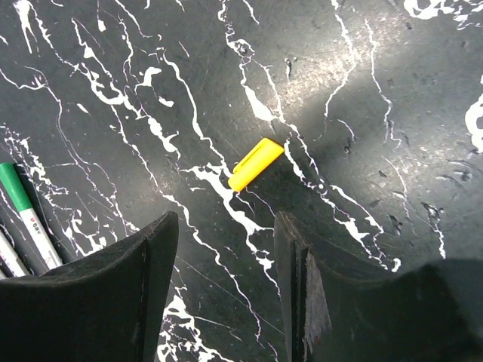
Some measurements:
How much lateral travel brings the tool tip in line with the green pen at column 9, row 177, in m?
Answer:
0.182 metres to the left
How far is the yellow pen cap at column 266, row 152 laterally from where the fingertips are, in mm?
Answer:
24 millimetres to the right
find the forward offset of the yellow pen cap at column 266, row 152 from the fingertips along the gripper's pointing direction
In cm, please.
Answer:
4.9 centimetres
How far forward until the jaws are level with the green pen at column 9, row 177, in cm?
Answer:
7.9 centimetres
